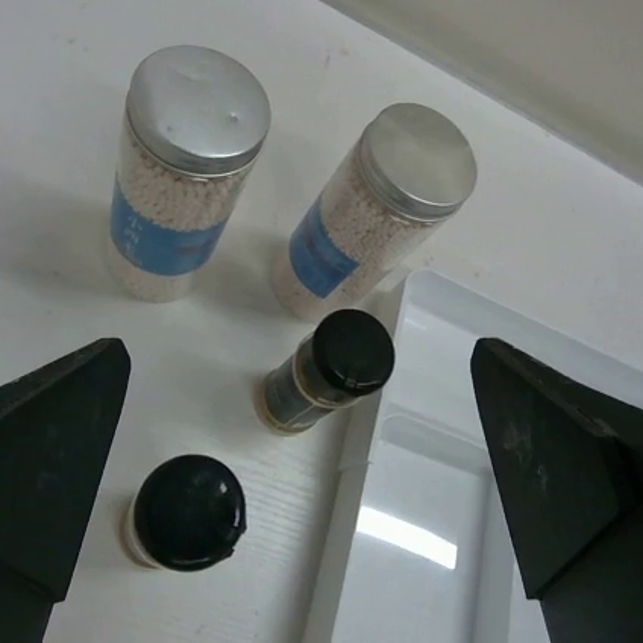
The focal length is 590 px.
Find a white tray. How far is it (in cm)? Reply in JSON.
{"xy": [416, 566], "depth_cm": 34.2}
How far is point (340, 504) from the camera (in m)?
0.329
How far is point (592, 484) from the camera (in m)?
0.085
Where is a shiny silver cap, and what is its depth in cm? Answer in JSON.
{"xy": [197, 108], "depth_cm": 23.4}
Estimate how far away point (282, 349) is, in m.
0.370
